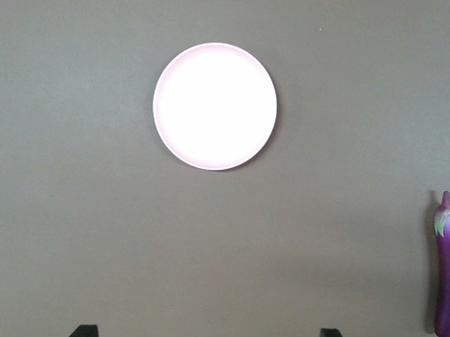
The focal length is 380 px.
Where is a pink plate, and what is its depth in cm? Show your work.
Position in the image: (215, 98)
Edges: (215, 42), (215, 169)
Size in pixels = 169 − 42 = 127 px
Real size ≈ 19.8 cm
Depth = focal length × real size ÷ size in pixels = 380 × 19.8 ÷ 127 = 59.2 cm
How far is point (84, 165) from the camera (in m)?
0.647
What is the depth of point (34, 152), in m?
0.649
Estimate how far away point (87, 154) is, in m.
0.644
